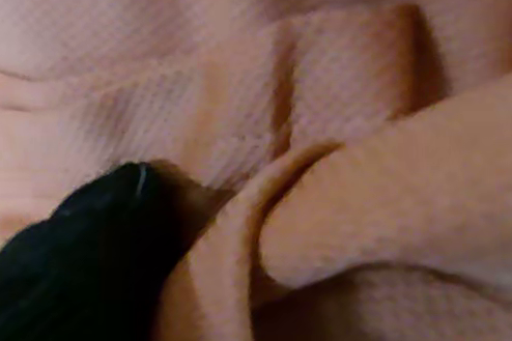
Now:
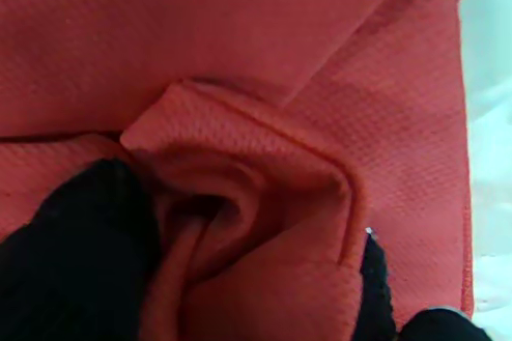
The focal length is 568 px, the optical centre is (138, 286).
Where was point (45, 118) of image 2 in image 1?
moved
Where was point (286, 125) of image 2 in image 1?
moved
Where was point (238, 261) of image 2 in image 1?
moved
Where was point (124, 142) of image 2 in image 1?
moved
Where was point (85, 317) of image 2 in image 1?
on the gripper
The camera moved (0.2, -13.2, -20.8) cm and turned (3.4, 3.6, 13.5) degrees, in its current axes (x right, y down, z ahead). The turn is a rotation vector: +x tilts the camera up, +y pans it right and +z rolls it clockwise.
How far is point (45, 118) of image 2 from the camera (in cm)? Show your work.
In image 1: it moved, so can't triangulate
Depth by eye ≈ 11.0 cm
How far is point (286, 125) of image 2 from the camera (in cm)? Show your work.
In image 1: it moved, so can't triangulate
Depth by eye ≈ 9.8 cm
